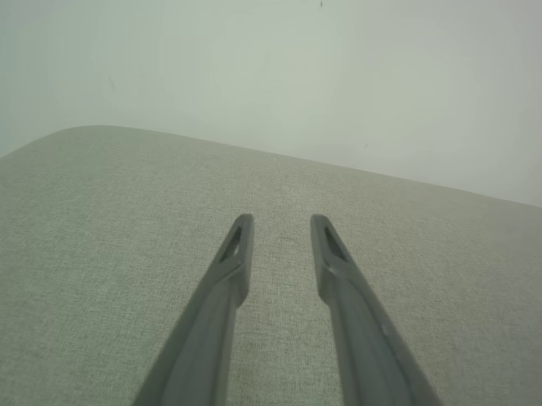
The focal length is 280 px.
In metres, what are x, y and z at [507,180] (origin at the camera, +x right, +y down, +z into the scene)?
(0.631, -0.060, 0.706)

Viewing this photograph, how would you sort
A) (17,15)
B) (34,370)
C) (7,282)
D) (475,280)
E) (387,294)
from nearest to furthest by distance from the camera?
(34,370)
(7,282)
(387,294)
(475,280)
(17,15)

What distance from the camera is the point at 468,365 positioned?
7.83 inches

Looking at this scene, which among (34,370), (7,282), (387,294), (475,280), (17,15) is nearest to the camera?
(34,370)

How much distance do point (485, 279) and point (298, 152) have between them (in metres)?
0.469

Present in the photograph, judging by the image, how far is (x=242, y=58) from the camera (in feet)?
1.862

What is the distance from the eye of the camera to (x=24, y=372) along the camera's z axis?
145 mm

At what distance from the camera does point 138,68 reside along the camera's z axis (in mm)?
571

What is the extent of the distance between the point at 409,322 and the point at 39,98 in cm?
80.8

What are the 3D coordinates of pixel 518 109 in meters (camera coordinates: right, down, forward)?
(0.574, -0.219, 0.613)

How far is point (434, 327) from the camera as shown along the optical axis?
220 millimetres

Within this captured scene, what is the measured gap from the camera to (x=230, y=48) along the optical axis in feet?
1.829

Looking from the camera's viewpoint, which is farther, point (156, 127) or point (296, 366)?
point (156, 127)

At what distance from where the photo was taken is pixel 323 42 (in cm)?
55.4

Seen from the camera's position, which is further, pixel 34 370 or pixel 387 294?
pixel 387 294

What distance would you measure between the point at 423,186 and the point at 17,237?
0.543 metres

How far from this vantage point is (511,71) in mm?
574

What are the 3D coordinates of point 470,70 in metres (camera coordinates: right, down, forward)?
(0.426, -0.285, 0.576)

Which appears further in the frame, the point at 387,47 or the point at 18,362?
the point at 387,47

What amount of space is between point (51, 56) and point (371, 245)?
0.713 meters

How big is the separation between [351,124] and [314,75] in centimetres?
13.8

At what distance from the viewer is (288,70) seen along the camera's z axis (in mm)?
579

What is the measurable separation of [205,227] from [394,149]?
0.564m
